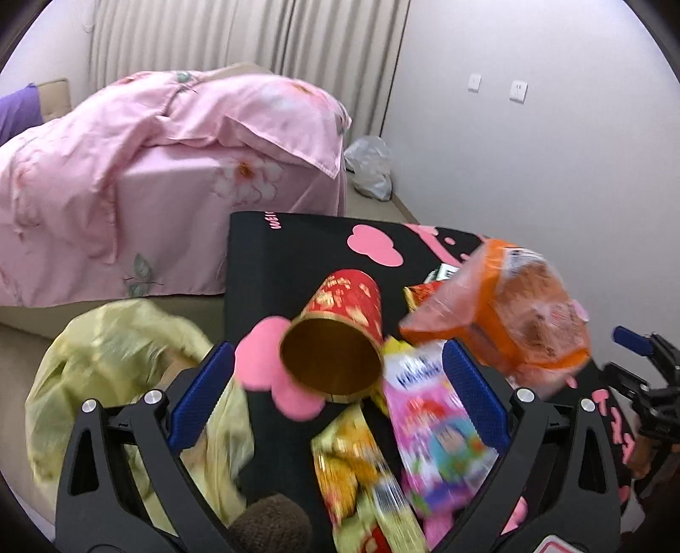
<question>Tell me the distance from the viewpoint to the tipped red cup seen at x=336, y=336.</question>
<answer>Roughly 16.9 cm.</answer>
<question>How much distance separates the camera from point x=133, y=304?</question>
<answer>Roughly 17.6 cm from the viewpoint.</answer>
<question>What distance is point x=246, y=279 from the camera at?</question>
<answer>About 23.9 cm.</answer>
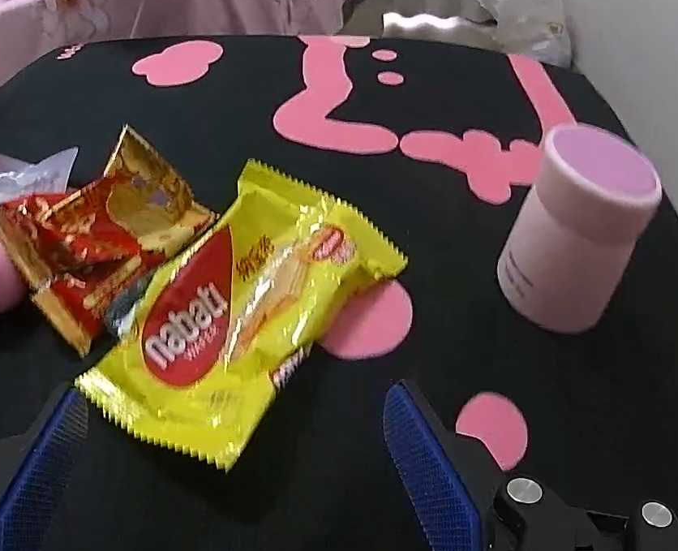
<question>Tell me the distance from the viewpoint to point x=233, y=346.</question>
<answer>Roughly 16.7 cm.</answer>
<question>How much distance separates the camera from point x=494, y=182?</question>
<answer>Roughly 25.8 cm from the viewpoint.</answer>
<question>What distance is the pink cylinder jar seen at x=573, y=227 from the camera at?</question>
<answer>About 16.2 cm.</answer>
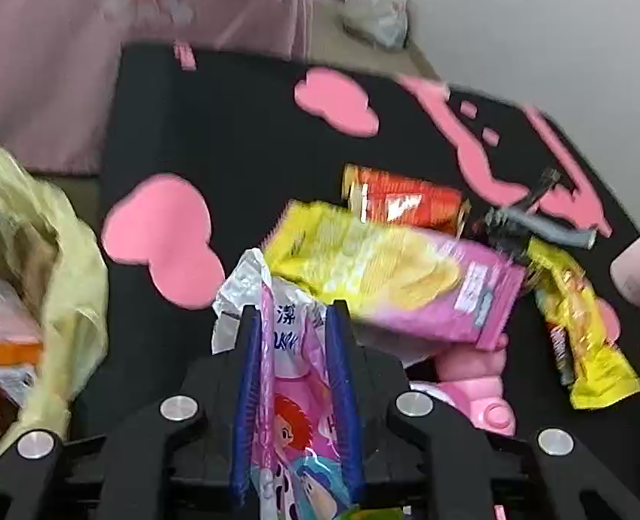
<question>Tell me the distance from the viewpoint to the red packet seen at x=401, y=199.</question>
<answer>Roughly 28.3 cm.</answer>
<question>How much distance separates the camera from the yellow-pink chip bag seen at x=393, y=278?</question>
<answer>Roughly 23.0 cm from the viewpoint.</answer>
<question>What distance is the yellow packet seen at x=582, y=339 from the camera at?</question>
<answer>About 27.4 cm.</answer>
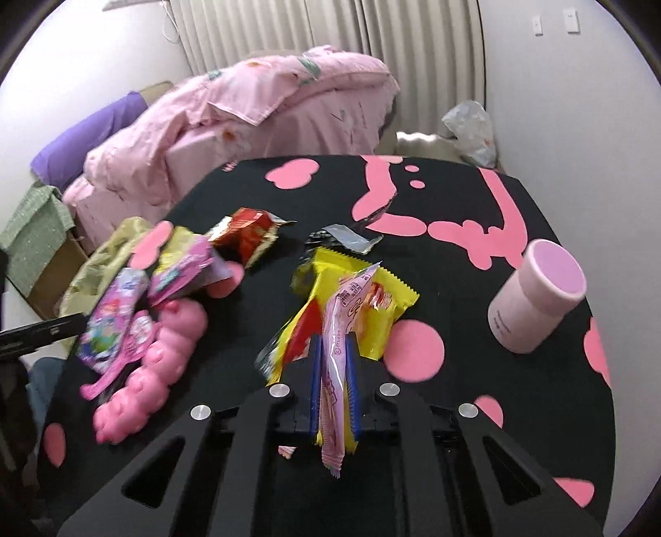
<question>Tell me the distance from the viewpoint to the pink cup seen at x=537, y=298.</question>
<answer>Roughly 11.1 cm.</answer>
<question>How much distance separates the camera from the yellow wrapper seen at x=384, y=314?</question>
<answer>Roughly 15.6 cm from the viewpoint.</answer>
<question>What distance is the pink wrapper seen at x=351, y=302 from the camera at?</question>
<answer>About 13.3 cm.</answer>
